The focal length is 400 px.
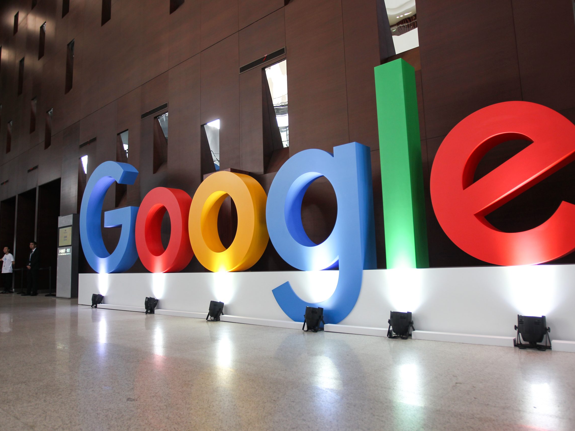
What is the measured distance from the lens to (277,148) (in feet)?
23.1

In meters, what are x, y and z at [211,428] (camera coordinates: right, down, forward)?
(-0.35, 0.98, 1.84)

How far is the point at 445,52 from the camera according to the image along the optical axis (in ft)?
16.3

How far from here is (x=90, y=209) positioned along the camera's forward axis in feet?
28.0

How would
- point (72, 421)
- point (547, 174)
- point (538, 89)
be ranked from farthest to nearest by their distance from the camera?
point (538, 89), point (547, 174), point (72, 421)

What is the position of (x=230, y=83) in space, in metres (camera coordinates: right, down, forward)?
(-1.08, -2.49, 7.50)

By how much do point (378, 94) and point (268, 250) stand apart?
3.20 metres

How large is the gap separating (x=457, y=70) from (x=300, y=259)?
302 cm

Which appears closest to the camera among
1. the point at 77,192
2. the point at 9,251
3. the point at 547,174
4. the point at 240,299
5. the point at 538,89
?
the point at 547,174

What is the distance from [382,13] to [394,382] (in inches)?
202

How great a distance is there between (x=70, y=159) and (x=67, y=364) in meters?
10.2

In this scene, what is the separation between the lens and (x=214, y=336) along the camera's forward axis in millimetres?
4301

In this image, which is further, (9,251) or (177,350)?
(9,251)

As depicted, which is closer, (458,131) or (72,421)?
(72,421)

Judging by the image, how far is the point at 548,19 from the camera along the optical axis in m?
4.27

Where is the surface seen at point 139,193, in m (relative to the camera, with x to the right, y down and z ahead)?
(-3.44, -0.52, 9.24)

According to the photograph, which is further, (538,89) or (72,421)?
(538,89)

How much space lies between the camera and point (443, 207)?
399 cm

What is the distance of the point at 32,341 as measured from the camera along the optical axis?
165 inches

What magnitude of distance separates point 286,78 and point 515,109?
13.4 feet

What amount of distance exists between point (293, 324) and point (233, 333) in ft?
2.37

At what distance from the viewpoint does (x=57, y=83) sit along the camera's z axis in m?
12.7

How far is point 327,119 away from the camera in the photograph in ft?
19.7
